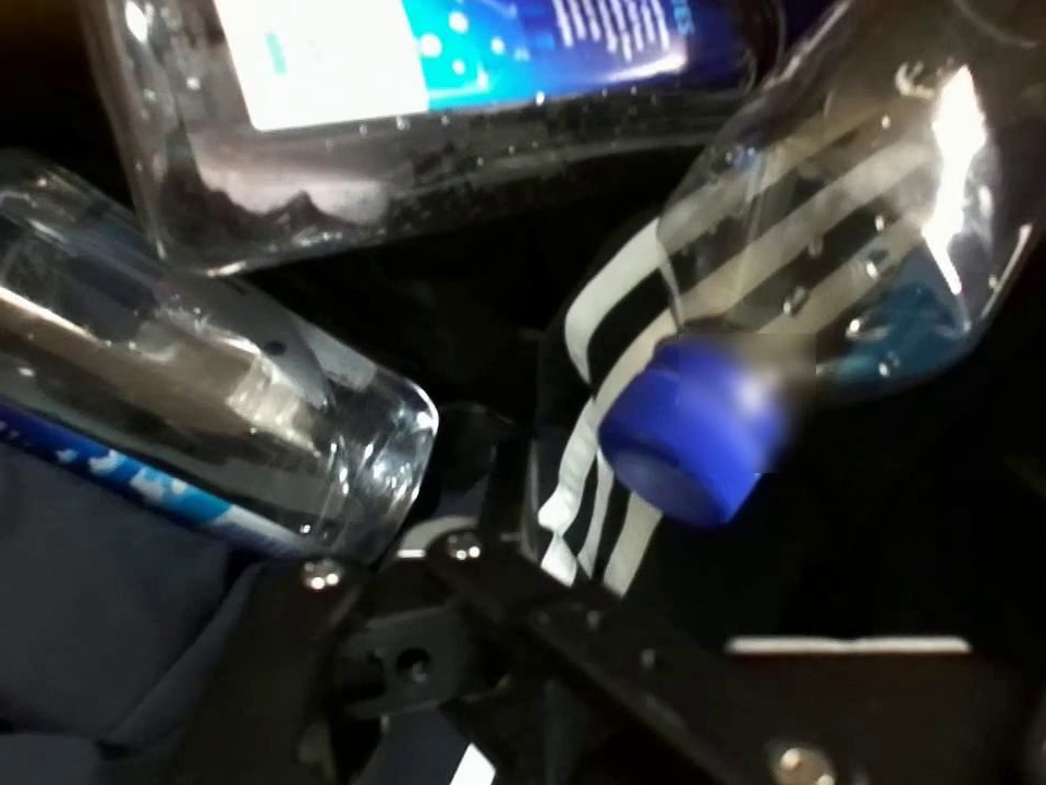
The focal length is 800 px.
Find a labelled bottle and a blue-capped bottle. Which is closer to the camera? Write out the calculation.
Labelled bottle: at (126, 366), depth ≈ 19.5 cm
Blue-capped bottle: at (867, 197), depth ≈ 14.4 cm
Comparison: 14.4 < 19.5
Answer: blue-capped bottle
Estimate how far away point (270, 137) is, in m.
0.135
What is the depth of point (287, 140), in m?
0.136
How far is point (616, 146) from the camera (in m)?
0.183
